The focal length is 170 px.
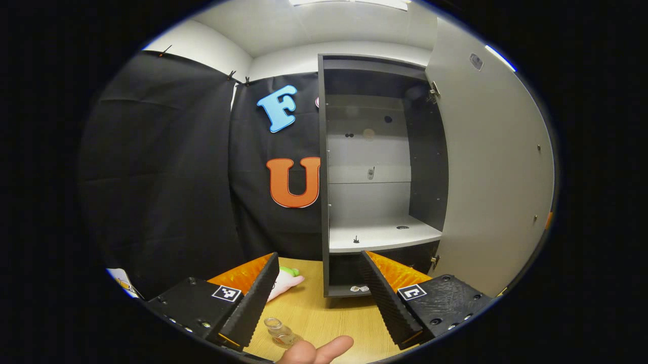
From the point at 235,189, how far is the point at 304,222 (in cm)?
45.1

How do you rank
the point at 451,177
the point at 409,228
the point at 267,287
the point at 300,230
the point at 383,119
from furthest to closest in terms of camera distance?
the point at 300,230, the point at 383,119, the point at 409,228, the point at 451,177, the point at 267,287

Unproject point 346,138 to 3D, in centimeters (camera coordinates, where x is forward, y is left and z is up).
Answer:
(58.2, -8.9, 19.2)

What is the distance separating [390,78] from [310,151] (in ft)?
1.743

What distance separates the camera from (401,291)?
6.6cm

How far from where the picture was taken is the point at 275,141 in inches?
31.87

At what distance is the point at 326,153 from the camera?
1.103ft

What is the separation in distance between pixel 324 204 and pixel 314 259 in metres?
0.601

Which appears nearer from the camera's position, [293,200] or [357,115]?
[357,115]

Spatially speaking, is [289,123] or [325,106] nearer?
[325,106]

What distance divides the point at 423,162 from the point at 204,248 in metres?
1.087

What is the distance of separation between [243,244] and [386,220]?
0.813 meters

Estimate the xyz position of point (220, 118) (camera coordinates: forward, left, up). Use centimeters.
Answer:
(72.2, 58.2, 42.4)

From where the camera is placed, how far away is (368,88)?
1.575 feet

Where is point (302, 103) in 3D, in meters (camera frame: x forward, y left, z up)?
(0.790, 0.107, 0.506)

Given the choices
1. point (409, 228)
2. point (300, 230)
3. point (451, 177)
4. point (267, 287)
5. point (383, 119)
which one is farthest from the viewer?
point (300, 230)

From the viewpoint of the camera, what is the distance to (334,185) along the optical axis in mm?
591

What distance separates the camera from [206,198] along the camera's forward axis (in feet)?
2.217

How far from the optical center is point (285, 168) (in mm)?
798

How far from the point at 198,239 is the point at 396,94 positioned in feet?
3.922

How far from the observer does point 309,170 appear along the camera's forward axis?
781 millimetres

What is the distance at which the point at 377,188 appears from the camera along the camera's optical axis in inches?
22.78
